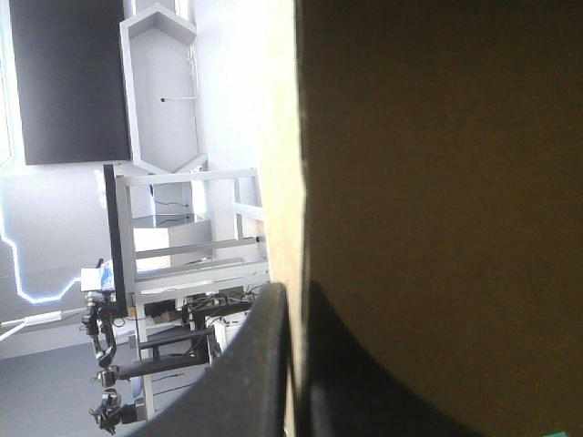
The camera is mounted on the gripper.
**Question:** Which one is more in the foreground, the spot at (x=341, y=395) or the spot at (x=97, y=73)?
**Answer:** spot at (x=341, y=395)

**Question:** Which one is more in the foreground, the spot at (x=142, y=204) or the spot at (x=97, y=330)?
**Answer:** spot at (x=97, y=330)

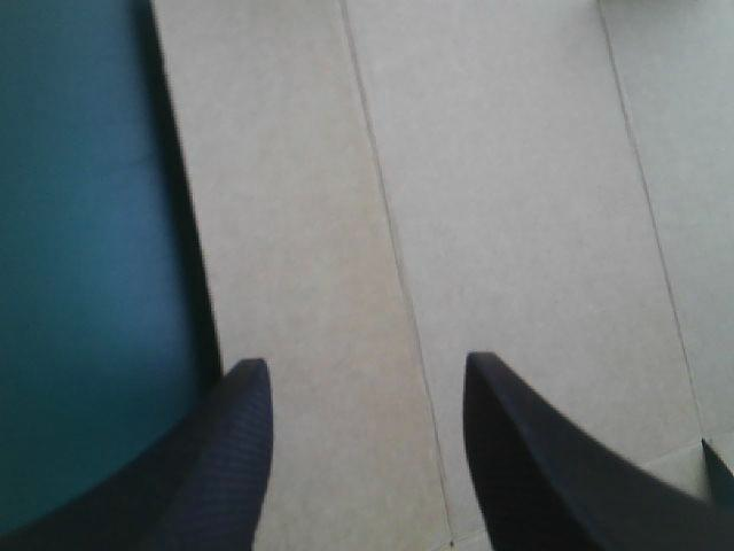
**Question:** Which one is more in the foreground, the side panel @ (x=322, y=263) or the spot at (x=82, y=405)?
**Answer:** spot at (x=82, y=405)

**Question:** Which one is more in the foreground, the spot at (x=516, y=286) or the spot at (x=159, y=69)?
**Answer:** spot at (x=159, y=69)

